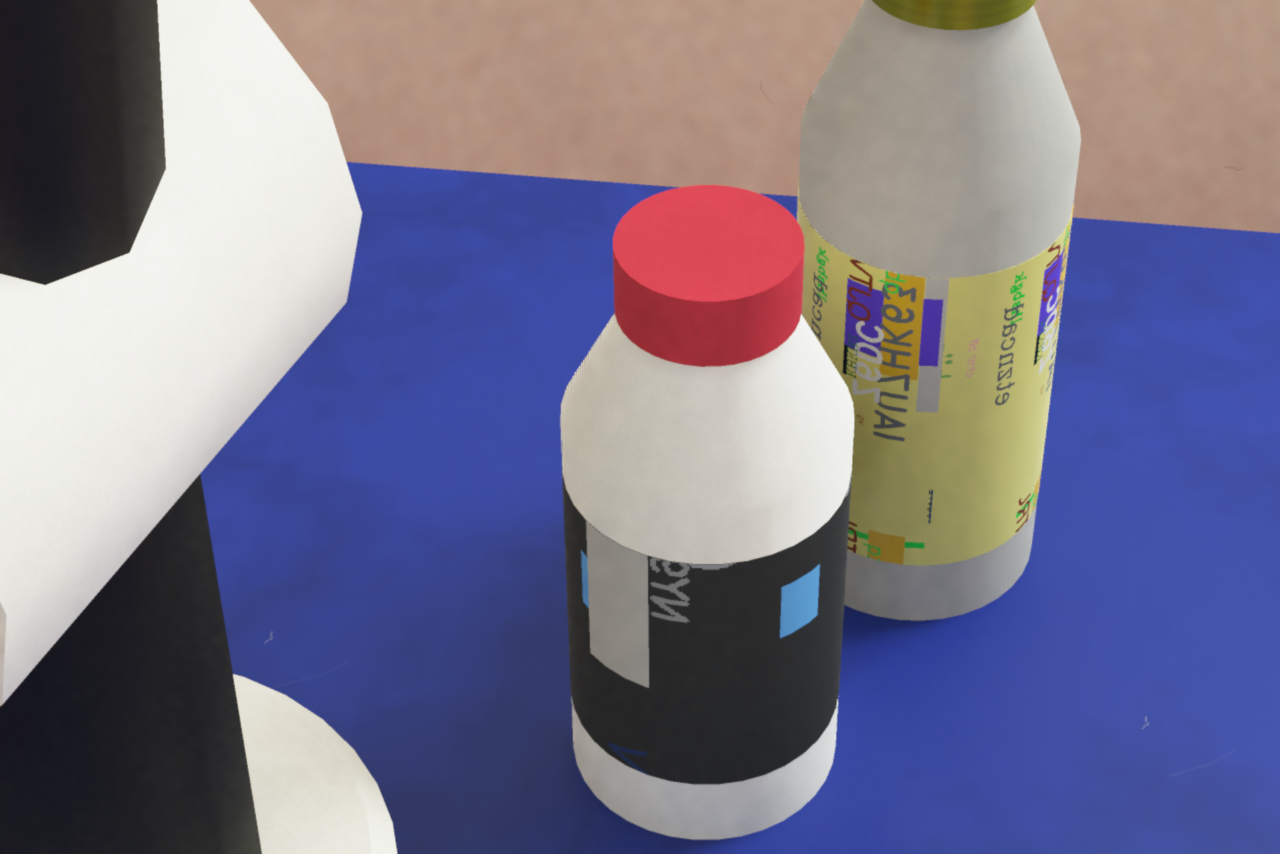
Guess how far the bottle at (706, 524) is from the lens.
A. 1330 mm
B. 2367 mm
C. 420 mm
D. 748 mm
C.
Guess how far pixel (226, 587) is from the lens.
A. 521 mm
B. 297 mm
A.
Guess how far pixel (556, 617) is from the lens.
A. 241 mm
B. 113 mm
C. 1095 mm
D. 514 mm
D.
Guess how far pixel (81, 591) is from the lens.
A. 326 mm
B. 142 mm
C. 494 mm
D. 215 mm
A.
Guess how far pixel (1029, 308) is from the lens.
A. 220 mm
B. 468 mm
B.
Guess how far pixel (221, 459) is from the lens.
A. 833 mm
B. 549 mm
B.
Judge whether pixel (615, 447) lies more than 620 mm away from the camera.
A. Yes
B. No
B.
